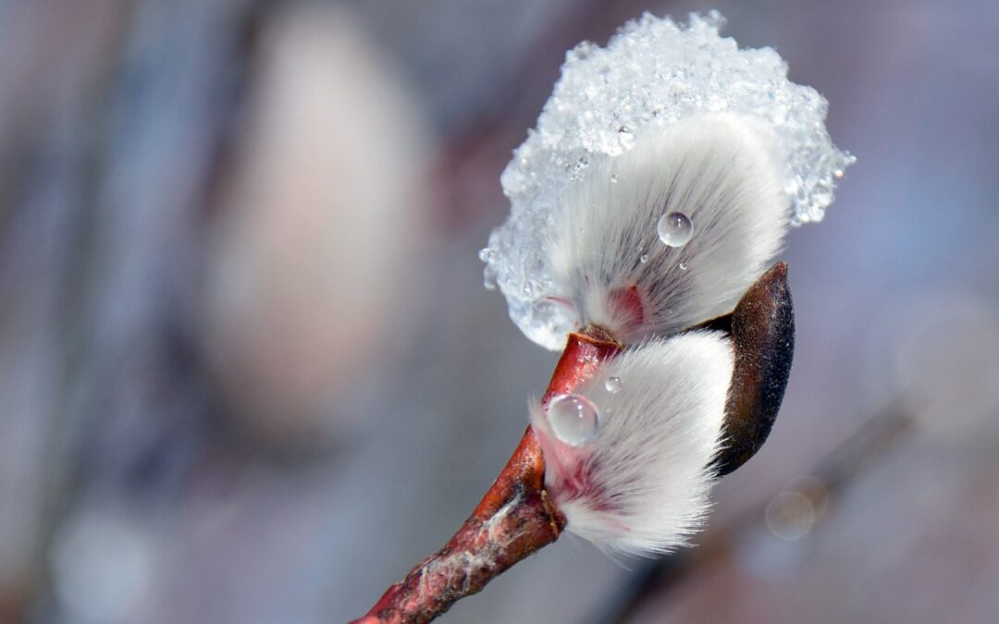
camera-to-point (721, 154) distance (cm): 5.1
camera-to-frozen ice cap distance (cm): 5.4
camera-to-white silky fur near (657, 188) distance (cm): 5.1
